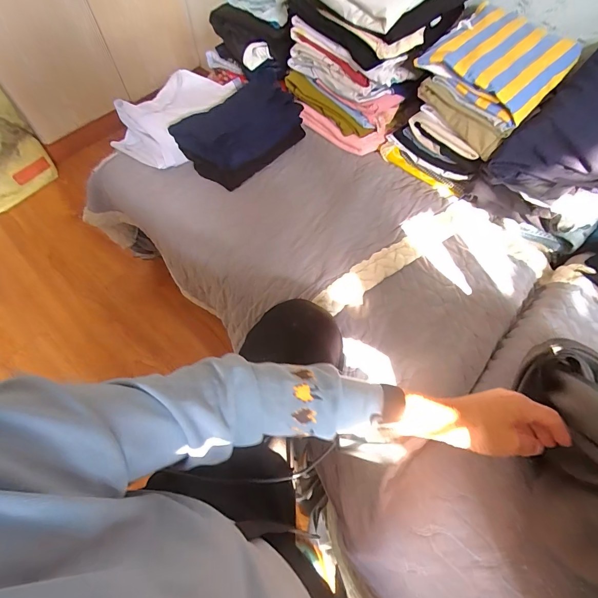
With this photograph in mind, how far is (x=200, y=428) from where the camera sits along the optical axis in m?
0.273

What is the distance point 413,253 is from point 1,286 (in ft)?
4.138

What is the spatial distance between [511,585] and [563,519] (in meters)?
0.130

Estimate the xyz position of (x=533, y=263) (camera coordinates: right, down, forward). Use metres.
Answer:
(0.418, -0.063, 0.614)

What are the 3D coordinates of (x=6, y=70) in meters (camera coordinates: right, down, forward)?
(-0.950, -0.742, 1.117)

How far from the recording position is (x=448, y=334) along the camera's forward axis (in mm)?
551

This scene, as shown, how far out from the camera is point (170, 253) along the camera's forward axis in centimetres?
77.1

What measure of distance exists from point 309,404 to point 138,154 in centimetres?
71.0

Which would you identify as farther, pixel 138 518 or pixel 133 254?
pixel 133 254

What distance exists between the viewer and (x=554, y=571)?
1.278 ft

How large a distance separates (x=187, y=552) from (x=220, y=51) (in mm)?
1095

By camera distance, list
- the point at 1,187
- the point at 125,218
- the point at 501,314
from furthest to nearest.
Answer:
the point at 1,187 → the point at 125,218 → the point at 501,314

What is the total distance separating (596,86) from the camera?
0.575m

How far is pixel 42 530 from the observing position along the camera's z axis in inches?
6.62

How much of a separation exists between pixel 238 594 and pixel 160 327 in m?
0.854

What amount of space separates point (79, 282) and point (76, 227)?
0.245 m

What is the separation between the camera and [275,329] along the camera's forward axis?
19.96 inches

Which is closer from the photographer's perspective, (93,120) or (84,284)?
(84,284)

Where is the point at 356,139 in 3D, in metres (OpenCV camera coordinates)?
(0.121, -0.334, 0.721)

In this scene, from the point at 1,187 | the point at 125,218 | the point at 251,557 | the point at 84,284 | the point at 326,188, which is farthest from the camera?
the point at 1,187

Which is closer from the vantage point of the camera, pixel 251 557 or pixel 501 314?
pixel 251 557

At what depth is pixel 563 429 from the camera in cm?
36.4

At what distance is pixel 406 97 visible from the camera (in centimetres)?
71.3
